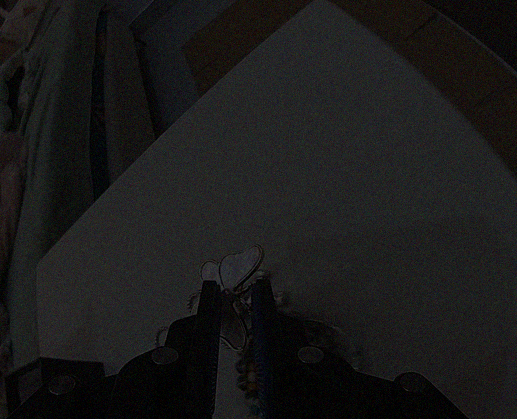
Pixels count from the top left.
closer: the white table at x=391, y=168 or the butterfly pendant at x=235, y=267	the butterfly pendant
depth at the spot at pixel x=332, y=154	17.9 cm
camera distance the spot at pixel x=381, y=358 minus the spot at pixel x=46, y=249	-27.7 cm
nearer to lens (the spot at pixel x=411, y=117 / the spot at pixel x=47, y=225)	the spot at pixel x=411, y=117
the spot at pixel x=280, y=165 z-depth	19.7 cm
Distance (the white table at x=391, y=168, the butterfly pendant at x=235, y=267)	9.0 cm
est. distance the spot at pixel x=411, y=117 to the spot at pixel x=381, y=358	11.7 cm
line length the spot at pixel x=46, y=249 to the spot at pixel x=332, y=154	42.2 cm
